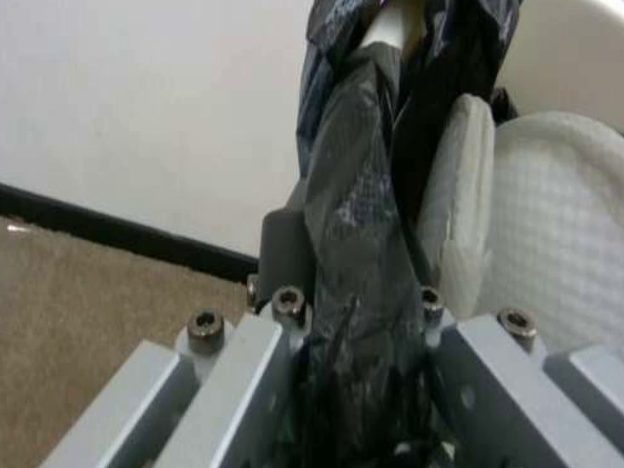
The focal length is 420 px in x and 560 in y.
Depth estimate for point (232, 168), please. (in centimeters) around 70.0 cm
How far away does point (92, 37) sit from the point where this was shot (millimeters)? around 564 mm
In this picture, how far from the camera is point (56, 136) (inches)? around 24.7 in
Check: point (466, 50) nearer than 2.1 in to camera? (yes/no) no
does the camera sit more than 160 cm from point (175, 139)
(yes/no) no
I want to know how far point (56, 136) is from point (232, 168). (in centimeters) around 27.9 cm
